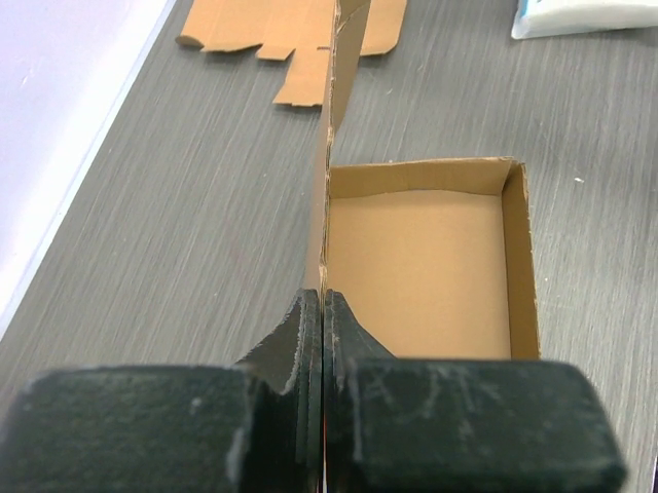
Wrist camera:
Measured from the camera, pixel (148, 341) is 46.0 centimetres away.
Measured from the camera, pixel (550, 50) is 46.0 centimetres away.
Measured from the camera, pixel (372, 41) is 51.5 centimetres away.
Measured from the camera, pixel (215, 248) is 47.8 centimetres away.
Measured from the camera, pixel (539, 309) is 38.0 centimetres away.
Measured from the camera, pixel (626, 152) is 40.6 centimetres away.
